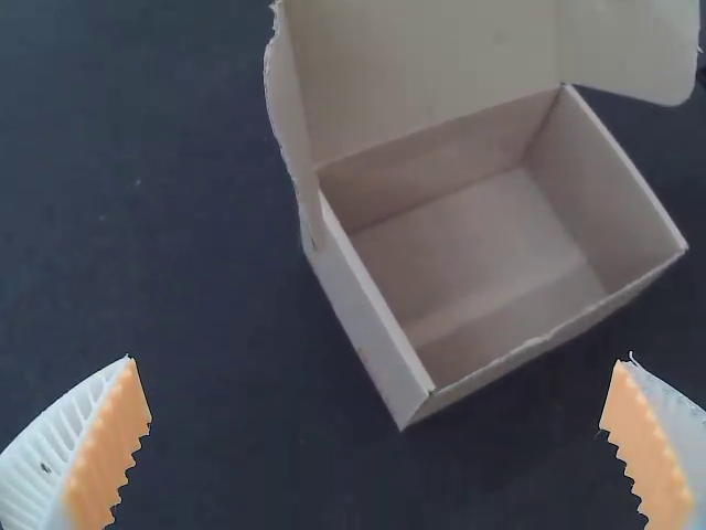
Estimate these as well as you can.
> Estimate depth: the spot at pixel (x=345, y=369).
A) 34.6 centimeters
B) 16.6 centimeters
A
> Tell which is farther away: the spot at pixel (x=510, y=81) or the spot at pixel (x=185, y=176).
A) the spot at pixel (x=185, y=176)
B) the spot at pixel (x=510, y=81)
A
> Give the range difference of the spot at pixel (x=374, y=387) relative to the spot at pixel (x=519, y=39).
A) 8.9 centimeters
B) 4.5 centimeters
B
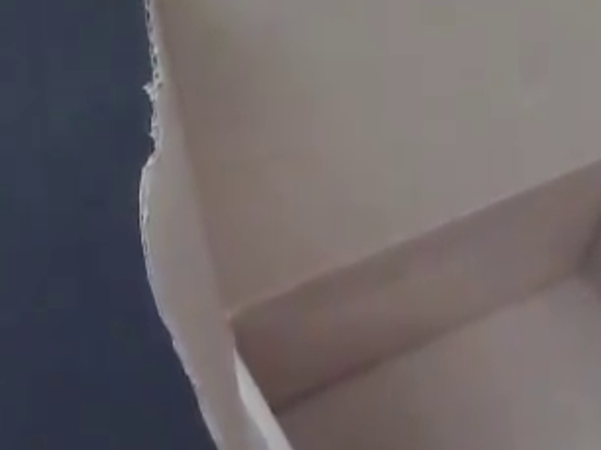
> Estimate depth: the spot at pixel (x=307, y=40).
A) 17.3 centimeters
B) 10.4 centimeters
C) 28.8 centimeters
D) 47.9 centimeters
C
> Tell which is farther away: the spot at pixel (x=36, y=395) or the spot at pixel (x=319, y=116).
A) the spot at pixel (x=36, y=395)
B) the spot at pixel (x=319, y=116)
A
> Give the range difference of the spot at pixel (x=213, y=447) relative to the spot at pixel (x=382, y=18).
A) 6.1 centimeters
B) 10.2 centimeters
B
